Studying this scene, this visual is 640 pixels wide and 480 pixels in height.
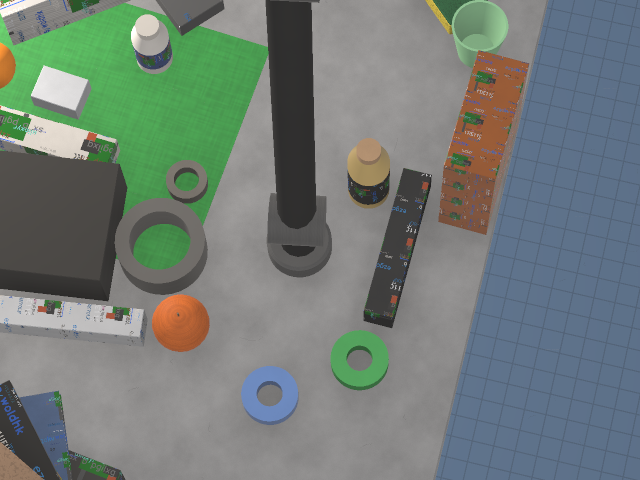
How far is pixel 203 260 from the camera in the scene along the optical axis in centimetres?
255.4

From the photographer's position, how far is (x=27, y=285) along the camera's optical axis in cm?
254.2

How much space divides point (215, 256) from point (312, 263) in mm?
129

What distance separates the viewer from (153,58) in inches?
102.91

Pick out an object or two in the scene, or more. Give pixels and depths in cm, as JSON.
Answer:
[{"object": "box", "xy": [482, 142], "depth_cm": 240.2}]

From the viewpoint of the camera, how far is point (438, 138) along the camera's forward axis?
2.624 meters

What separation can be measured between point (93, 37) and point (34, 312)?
392 millimetres

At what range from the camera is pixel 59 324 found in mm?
2511

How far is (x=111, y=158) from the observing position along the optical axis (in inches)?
102.08

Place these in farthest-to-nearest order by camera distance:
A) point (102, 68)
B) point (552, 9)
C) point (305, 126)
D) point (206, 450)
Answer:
point (552, 9)
point (102, 68)
point (206, 450)
point (305, 126)

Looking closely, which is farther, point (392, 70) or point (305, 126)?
point (392, 70)

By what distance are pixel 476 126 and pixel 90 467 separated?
60.6 centimetres

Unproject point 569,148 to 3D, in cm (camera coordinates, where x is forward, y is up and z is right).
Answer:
(353.0, 15.7, 42.8)

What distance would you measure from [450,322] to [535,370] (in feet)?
2.917

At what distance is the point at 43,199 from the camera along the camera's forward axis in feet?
8.256

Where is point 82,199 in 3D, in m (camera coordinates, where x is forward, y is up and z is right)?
(2.515, 0.050, -0.291)

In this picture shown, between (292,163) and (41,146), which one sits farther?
(41,146)

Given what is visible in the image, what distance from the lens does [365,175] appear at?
8.190 ft
